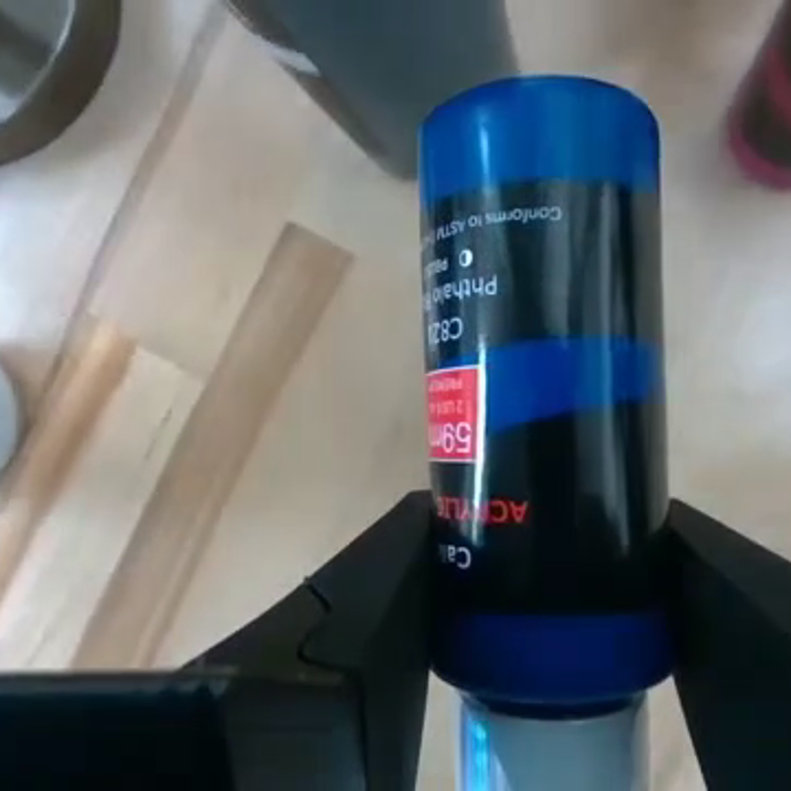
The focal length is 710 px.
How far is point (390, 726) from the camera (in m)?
0.071
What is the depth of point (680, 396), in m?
0.186
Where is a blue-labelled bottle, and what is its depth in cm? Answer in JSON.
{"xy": [539, 146], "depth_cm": 8.6}
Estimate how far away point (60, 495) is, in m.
0.213
